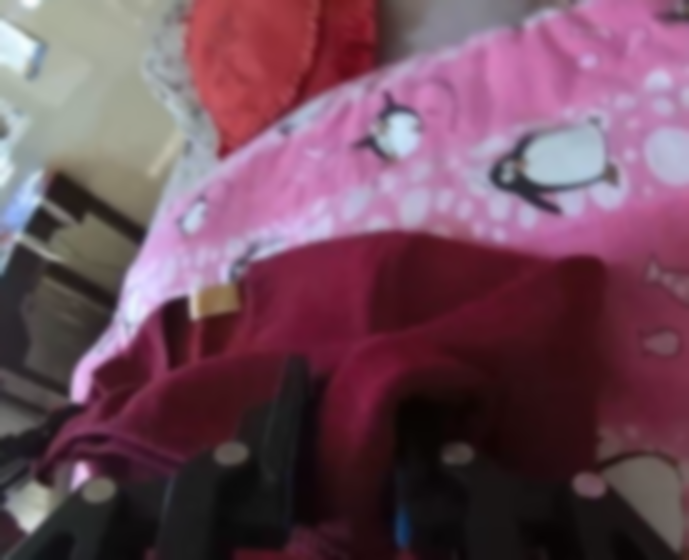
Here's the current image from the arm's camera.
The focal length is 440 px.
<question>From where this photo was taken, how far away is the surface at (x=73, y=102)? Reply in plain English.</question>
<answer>Close to 1.22 metres.</answer>
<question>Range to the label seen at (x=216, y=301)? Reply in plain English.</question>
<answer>About 0.27 metres from the camera.</answer>
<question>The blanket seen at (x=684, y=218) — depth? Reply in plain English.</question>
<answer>I'd say 0.10 metres.</answer>
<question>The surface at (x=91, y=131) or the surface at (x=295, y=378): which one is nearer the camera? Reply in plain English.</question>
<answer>Should be the surface at (x=295, y=378).</answer>
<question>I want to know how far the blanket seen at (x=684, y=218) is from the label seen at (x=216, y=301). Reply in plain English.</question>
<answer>I get 0.25 metres.</answer>
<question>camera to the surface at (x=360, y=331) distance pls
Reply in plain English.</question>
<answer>It's 0.17 metres away.</answer>
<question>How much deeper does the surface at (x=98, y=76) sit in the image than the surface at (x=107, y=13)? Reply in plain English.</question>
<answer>Around 0.19 metres, I think.</answer>
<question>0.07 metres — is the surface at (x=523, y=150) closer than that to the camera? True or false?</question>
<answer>False.</answer>
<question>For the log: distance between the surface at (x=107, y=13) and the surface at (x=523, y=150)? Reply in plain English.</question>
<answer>Somewhere around 1.32 metres.</answer>
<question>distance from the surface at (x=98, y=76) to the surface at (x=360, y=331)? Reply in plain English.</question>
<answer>Roughly 1.43 metres.</answer>
